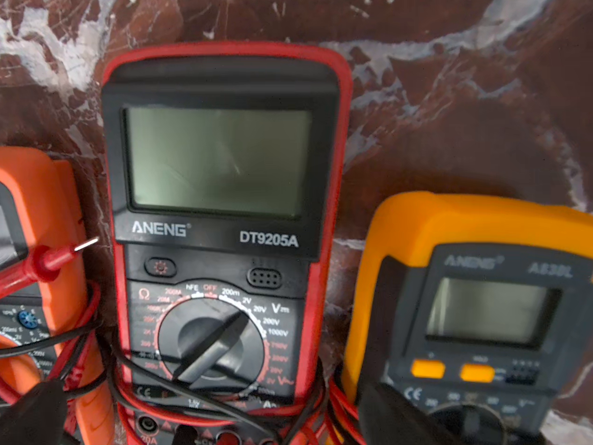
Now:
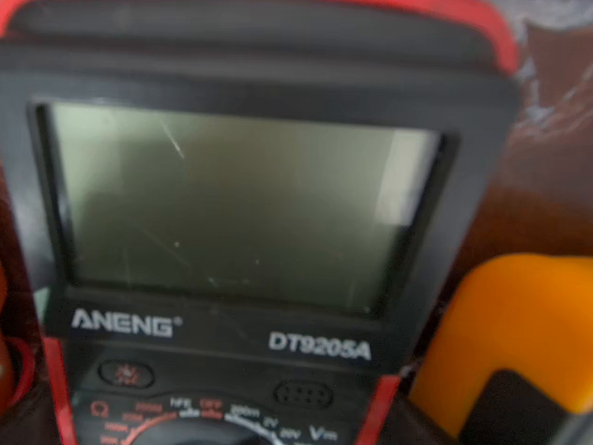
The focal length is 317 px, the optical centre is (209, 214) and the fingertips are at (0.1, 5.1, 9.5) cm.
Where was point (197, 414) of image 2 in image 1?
[202, 296]
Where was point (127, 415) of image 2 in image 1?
[160, 298]
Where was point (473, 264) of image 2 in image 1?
[378, 203]
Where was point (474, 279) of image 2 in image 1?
[377, 212]
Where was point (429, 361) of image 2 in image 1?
[360, 272]
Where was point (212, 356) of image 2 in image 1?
[208, 249]
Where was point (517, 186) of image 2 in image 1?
[410, 156]
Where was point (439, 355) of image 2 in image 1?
[362, 266]
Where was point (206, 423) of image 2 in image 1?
[208, 303]
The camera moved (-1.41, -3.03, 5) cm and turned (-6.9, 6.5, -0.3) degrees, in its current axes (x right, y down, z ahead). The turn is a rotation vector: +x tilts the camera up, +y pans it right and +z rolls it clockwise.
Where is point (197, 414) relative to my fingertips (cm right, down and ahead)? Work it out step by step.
In image 1: (202, 296)
Lens distortion: small
With the camera's turn undone = (202, 296) rotated by (6.9, -6.5, 0.3) degrees = (166, 257)
Shift in y = 257 - 414 = -157 px
Pixels from centre = 257 - 214 = 43 px
Depth = (focal length * move down - pixels from centre * move ahead) / shift = (317 * (-3.03) - 43 * 5) / (-157) = (-960.51 - 215) / (-157) = -1175.51 / (-157) = 7.5 cm
Right of the camera ~ -0.3 cm
Down from the camera ~ 4.4 cm
From the fingertips = (right, down, depth) - fingertips = (-0.3, 4.4, 7.5) - (0.1, 5.1, 9.5) = (-0.4, -0.7, -2.0) cm
Between the fingers? maybe
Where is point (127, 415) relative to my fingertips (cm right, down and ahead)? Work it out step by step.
In image 1: (160, 298)
Lens distortion: small
With the camera's turn undone = (160, 298) rotated by (6.9, -6.5, 0.3) degrees = (124, 259)
Shift in y = 259 - 415 = -156 px
Pixels from centre = 259 - 214 = 45 px
Depth = (focal length * move down - pixels from centre * move ahead) / shift = (317 * (-3.03) - 45 * 5) / (-156) = (-960.51 - 225) / (-156) = -1185.51 / (-156) = 7.6 cm
Right of the camera ~ -2.0 cm
Down from the camera ~ 4.5 cm
From the fingertips = (right, down, depth) - fingertips = (-2.0, 4.5, 7.6) - (0.1, 5.1, 9.5) = (-2.1, -0.6, -1.9) cm
Between the fingers? maybe
